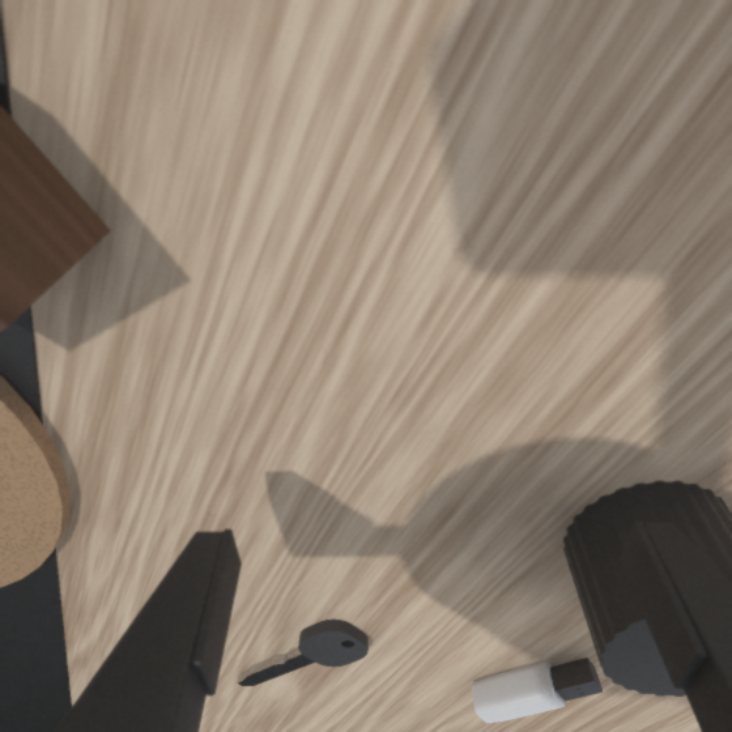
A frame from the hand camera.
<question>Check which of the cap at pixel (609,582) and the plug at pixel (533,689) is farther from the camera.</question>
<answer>The plug.</answer>
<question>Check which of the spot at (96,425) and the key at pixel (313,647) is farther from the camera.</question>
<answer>The key at pixel (313,647).</answer>
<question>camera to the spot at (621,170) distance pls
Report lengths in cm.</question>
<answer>8.2 cm.</answer>
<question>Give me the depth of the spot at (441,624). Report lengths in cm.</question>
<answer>15.8 cm.</answer>
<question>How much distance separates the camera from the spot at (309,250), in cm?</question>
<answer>9.1 cm.</answer>
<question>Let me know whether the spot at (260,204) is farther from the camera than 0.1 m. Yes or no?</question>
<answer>No.</answer>
